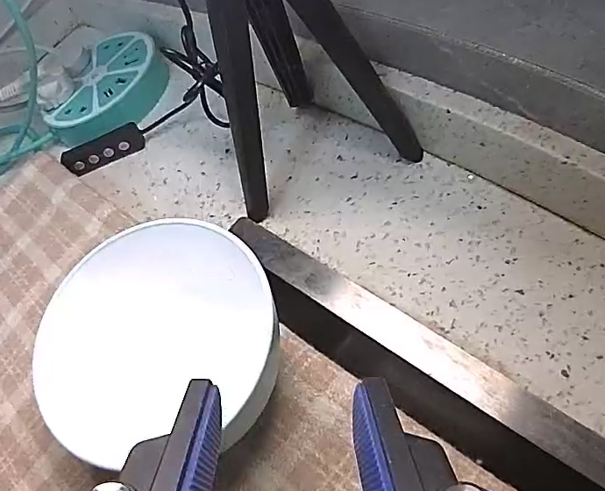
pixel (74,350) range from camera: 21.0cm.
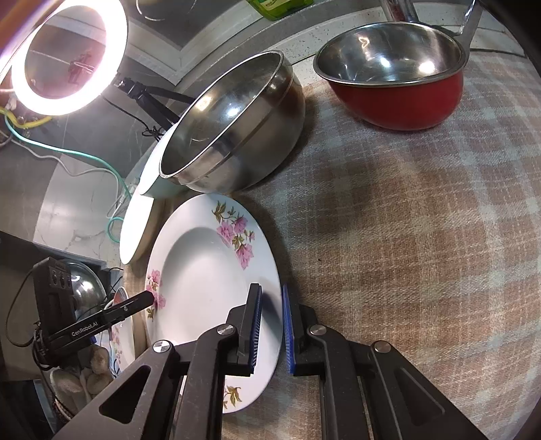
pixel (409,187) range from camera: 10.9cm.
